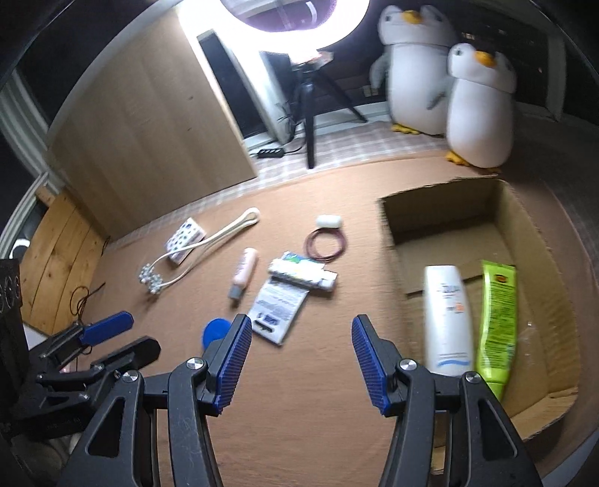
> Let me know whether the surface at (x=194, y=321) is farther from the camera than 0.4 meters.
no
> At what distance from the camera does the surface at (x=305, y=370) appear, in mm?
about 222 millimeters
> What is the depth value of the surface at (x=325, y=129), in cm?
about 46.3 centimeters
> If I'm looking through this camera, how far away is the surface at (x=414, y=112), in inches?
about 12.6 inches
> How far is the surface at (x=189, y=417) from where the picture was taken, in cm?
about 4.8 centimeters
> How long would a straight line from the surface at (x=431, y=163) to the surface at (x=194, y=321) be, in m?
about 0.447 meters
